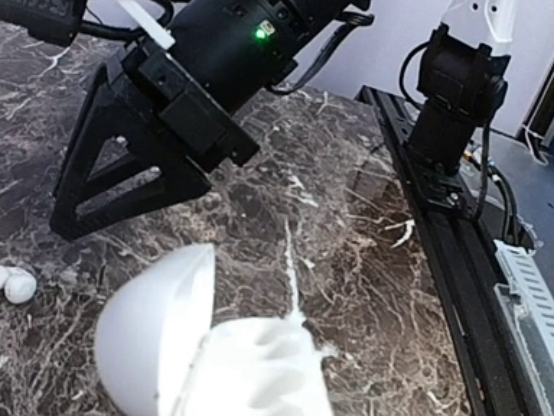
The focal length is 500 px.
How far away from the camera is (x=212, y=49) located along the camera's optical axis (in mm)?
208

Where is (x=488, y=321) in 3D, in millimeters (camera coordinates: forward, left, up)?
(344, -159, -85)

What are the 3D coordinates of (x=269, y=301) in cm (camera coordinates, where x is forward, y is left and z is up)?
(29.6, 0.5, -5.6)

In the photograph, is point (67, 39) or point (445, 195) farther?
point (445, 195)

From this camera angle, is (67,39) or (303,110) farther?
(303,110)

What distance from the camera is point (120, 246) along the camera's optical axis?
0.293 meters

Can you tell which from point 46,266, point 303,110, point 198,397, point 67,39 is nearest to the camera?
point 198,397

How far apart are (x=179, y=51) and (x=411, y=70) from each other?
549mm

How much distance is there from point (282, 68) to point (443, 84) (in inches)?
11.15

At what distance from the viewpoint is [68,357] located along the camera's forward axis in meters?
0.218

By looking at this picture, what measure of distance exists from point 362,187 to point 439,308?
15.0cm

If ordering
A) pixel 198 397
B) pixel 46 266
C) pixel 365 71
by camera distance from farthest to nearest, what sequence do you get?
pixel 365 71, pixel 46 266, pixel 198 397

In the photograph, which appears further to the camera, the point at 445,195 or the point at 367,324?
the point at 445,195

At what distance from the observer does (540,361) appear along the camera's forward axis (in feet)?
1.027

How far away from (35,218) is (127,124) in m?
0.133

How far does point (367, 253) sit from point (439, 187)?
0.156 metres

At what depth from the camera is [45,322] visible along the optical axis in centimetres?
22.9

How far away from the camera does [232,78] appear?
0.704 ft

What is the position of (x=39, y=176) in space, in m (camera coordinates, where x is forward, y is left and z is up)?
(0.321, 0.167, 0.021)

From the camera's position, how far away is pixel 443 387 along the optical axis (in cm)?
27.6

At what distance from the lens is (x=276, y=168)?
1.404 feet

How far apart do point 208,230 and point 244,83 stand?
0.451 ft

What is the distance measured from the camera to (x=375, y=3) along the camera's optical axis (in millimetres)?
644
